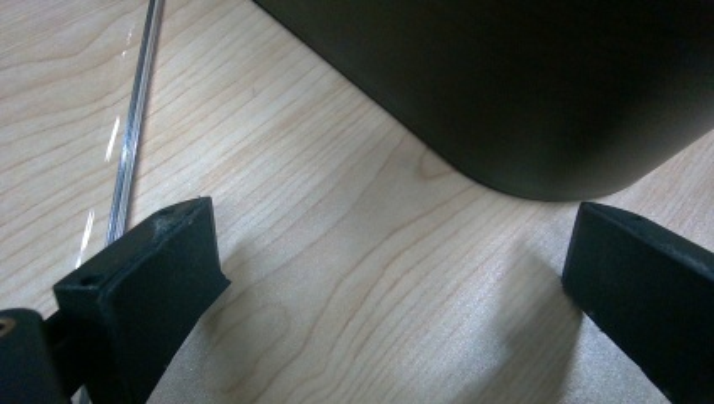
Operator: The spot at pixel (472, 369) — depth (metres)?
Robot: It's 0.087 m away.
Operator: Determine whether the spot at pixel (137, 154) is positioned at a distance of less than 0.15 m from the camera. Reply YES or NO.
Robot: YES
Operator: How far does the camera sit from the spot at pixel (24, 354) (metres)?
Robot: About 0.048 m from the camera.
Operator: What's the depth to the spot at pixel (610, 105) (metres)?
Robot: That's 0.069 m.
Operator: depth of the spot at pixel (268, 207)
Report lengths in metres.
Robot: It's roughly 0.104 m from the lens.
Operator: How far away does the spot at pixel (123, 133) sit from the point where this was shot (metres)?
Robot: Maybe 0.115 m.
